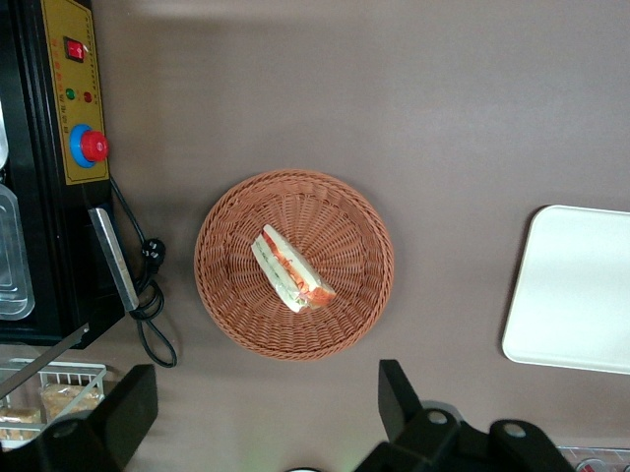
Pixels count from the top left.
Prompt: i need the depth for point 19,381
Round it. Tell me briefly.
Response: In this image, the depth of point 19,381 is roughly 42 centimeters.

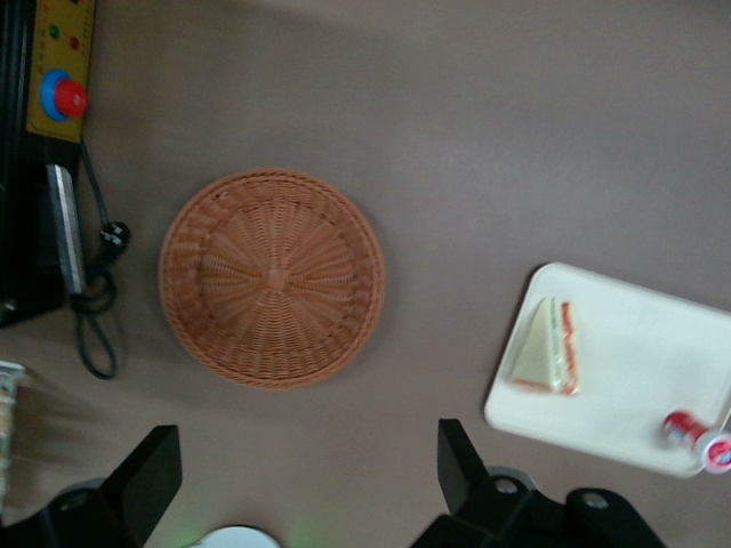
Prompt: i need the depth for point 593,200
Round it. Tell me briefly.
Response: In this image, the depth of point 593,200 is roughly 63 centimeters.

